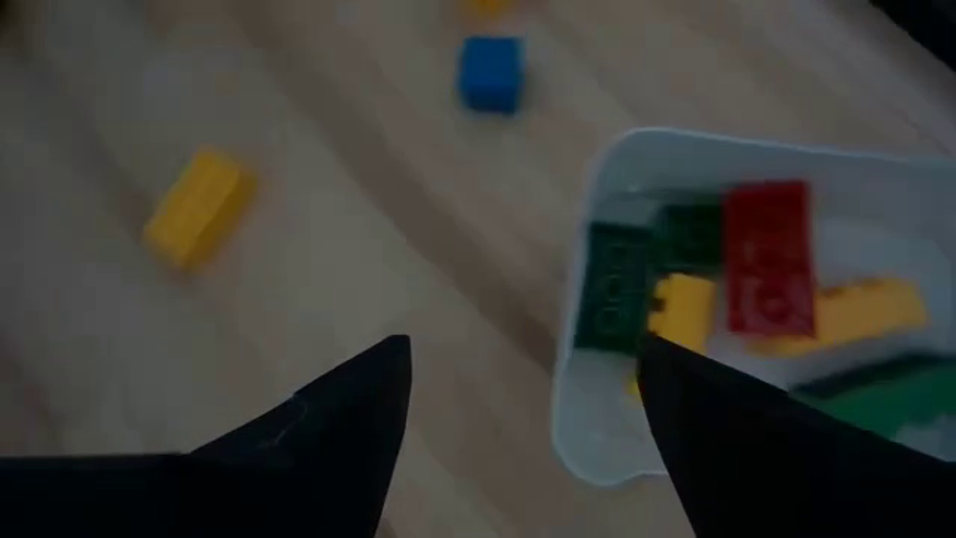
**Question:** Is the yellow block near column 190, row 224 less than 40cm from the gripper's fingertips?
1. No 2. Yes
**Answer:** 2

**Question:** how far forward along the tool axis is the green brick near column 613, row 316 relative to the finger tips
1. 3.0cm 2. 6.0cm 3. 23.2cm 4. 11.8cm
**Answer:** 4

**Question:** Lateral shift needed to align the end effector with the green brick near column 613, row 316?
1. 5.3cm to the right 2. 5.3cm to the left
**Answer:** 1

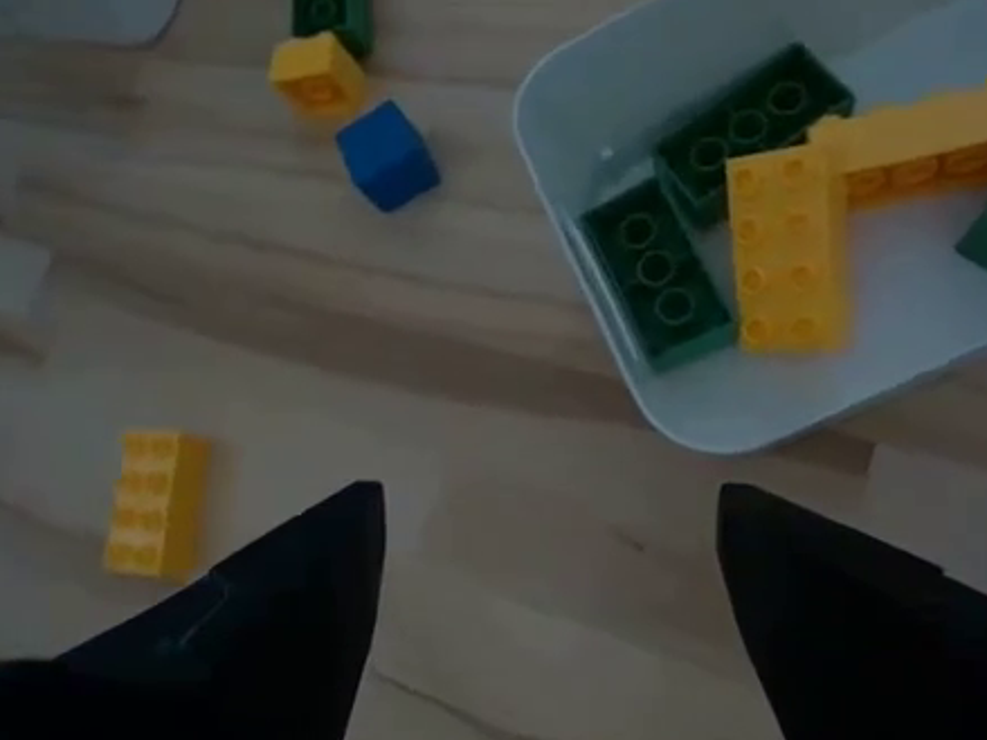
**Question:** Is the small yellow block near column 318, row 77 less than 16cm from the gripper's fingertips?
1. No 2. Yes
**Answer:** 1

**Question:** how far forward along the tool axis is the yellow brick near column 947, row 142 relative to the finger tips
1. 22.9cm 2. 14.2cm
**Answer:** 2

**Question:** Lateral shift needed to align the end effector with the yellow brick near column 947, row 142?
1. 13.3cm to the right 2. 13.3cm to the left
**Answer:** 1

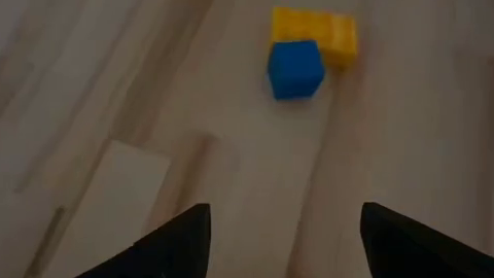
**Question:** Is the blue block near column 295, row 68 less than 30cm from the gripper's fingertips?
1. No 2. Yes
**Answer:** 2

